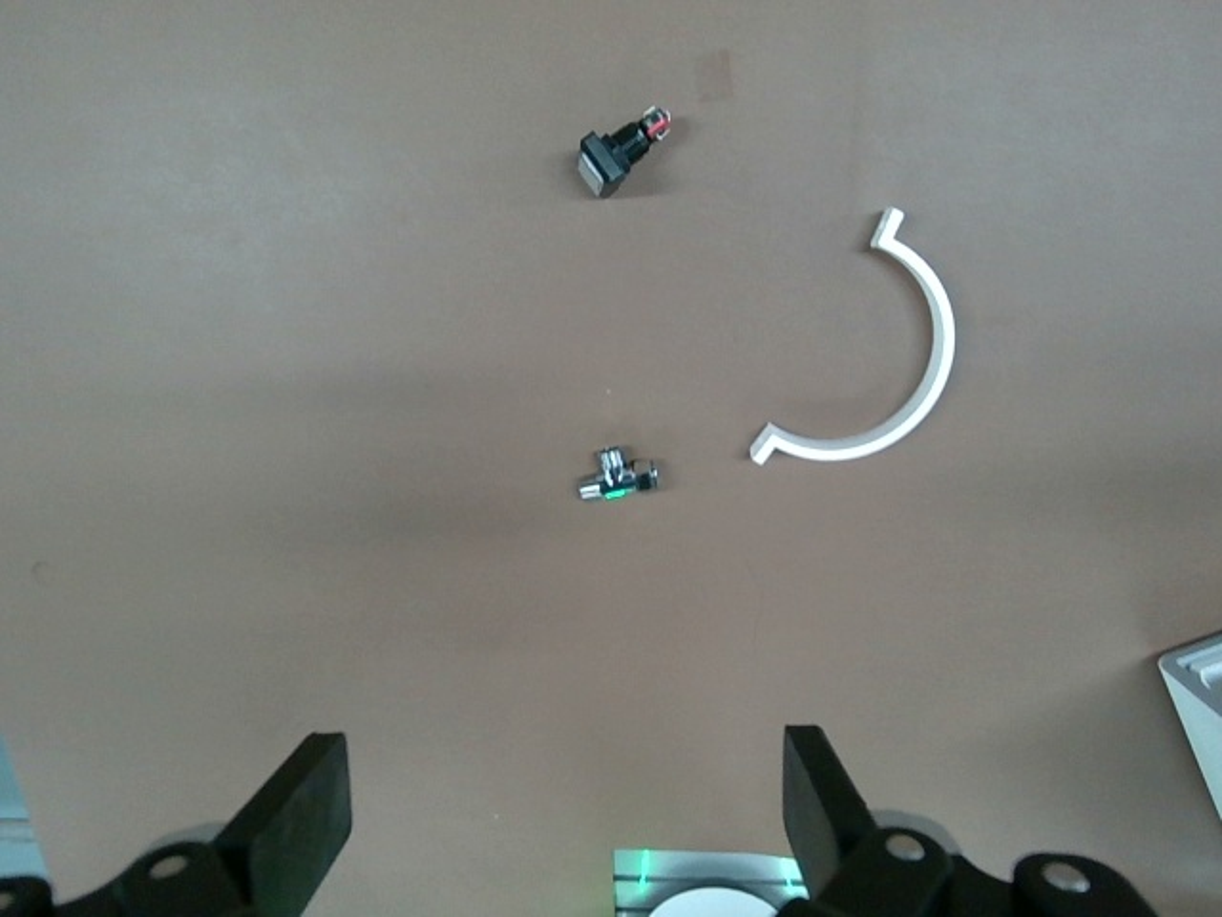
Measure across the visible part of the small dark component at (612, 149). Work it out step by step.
Real size ≈ 6.1 cm
Edge pixels: (585, 180), (649, 109)
Size in pixels = √((649 - 585)² + (180 - 109)²) = 96 px
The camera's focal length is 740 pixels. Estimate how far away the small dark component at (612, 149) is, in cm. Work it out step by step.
Distance from the camera = focal length × real size / size in pixels = 740 × 6.1 / 96 = 47.0 cm
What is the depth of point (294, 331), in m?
0.562
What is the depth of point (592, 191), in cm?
51.2
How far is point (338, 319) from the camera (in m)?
0.556
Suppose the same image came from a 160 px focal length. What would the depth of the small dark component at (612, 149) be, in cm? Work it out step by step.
Distance from the camera = focal length × real size / size in pixels = 160 × 6.1 / 96 = 10.2 cm
